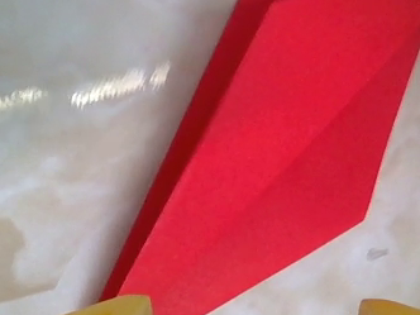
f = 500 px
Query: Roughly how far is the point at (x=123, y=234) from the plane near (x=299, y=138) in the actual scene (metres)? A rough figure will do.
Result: around 0.07m
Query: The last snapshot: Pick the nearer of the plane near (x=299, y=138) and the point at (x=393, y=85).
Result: the plane near (x=299, y=138)
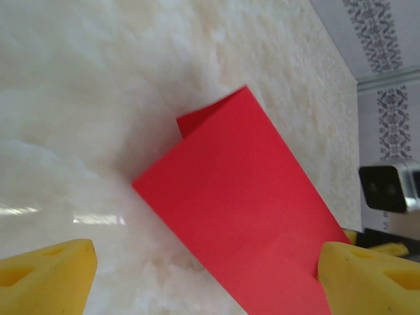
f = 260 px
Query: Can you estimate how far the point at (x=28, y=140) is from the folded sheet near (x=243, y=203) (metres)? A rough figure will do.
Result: around 0.12m
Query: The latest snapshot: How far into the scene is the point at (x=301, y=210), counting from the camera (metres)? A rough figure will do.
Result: around 0.18m
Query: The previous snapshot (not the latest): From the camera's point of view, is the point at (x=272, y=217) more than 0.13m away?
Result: yes
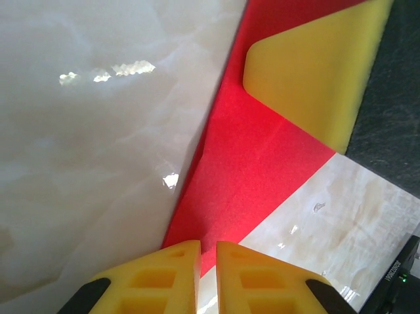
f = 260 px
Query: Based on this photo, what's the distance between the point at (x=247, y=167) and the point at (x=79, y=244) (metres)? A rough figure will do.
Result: around 0.06m
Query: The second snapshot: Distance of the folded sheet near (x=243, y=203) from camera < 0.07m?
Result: no
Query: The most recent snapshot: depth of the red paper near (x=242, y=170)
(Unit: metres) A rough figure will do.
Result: around 0.10m
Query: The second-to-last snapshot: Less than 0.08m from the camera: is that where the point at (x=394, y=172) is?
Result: no
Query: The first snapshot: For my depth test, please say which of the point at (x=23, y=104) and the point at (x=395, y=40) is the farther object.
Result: the point at (x=395, y=40)
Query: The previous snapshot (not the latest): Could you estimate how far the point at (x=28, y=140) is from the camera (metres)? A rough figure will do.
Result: around 0.13m
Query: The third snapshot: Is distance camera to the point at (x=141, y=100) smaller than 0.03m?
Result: no
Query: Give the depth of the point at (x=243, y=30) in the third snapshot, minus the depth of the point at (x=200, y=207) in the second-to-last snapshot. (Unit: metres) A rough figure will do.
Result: -0.07m
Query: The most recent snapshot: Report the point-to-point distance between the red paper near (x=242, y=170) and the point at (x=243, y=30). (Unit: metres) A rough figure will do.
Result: around 0.05m
